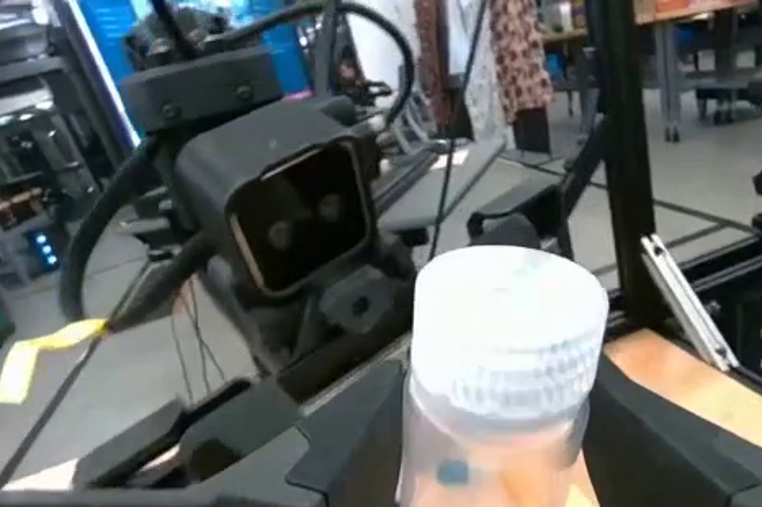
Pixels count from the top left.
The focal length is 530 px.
The span of the white cap at x=510, y=303 from edge to edge is 3.1 cm.
The scene depth at the white cap at x=510, y=303 is 8.7 cm.
